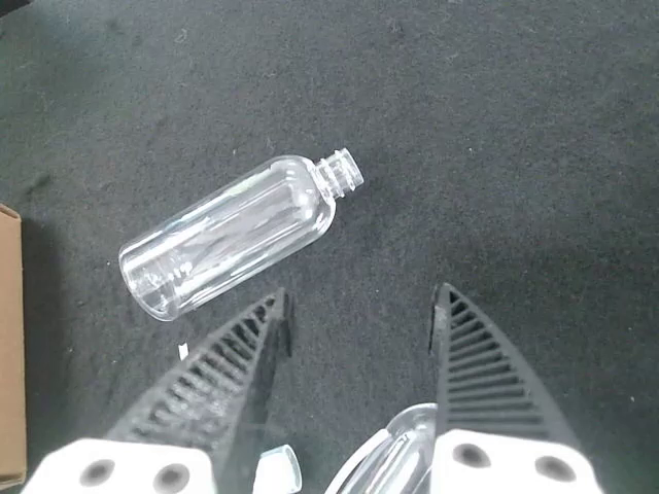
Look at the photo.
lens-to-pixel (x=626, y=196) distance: 19.3cm.
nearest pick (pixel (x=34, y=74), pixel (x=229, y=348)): Pixel (x=229, y=348).
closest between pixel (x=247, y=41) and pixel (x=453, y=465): Pixel (x=453, y=465).
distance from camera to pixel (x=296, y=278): 21.7cm.
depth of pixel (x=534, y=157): 20.8cm.
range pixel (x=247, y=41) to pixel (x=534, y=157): 17.2cm.
